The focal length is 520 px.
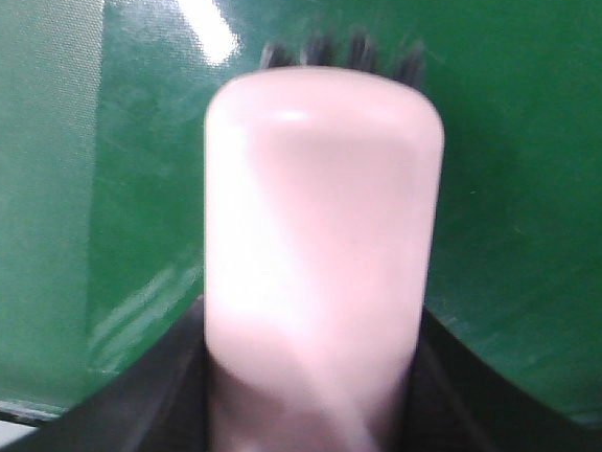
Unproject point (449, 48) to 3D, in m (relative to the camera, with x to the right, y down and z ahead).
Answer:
(0.057, -0.068, 0.195)

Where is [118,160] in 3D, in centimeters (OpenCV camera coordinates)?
(-7.9, -2.9, 22.6)

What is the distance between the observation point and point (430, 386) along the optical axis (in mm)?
97

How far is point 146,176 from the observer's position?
0.23 meters

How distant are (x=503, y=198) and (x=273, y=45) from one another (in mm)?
112

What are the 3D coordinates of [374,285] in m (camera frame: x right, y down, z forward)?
(0.013, 0.010, 0.090)

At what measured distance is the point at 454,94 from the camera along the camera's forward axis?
0.20 meters

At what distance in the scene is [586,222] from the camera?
0.21 metres

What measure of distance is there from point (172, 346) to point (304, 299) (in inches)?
1.06

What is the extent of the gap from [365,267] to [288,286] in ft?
0.04

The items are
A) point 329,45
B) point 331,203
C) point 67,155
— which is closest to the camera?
point 331,203

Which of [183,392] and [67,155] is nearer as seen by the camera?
[183,392]

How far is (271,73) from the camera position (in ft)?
0.29

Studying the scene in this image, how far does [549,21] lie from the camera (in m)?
0.19

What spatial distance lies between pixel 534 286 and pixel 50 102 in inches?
8.68

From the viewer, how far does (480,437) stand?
7.4cm

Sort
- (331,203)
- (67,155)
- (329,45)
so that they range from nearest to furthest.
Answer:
(331,203) < (329,45) < (67,155)

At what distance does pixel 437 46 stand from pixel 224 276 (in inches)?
5.67

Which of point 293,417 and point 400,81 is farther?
point 400,81

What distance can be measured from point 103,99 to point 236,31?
64 millimetres

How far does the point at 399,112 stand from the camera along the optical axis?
3.31 inches

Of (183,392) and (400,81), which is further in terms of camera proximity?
(400,81)

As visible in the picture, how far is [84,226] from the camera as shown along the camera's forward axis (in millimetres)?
239
